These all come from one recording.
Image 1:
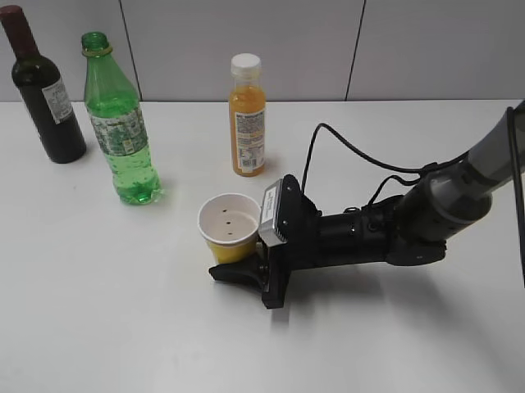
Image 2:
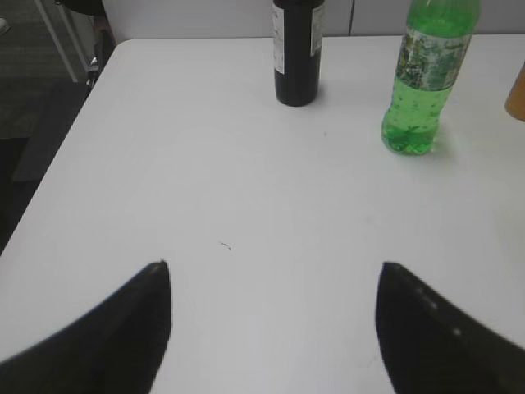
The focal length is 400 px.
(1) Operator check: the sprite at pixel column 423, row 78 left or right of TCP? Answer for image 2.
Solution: right
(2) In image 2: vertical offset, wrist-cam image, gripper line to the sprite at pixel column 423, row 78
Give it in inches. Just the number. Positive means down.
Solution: -1.3
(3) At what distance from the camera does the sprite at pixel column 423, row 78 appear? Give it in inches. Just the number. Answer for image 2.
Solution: 14.9
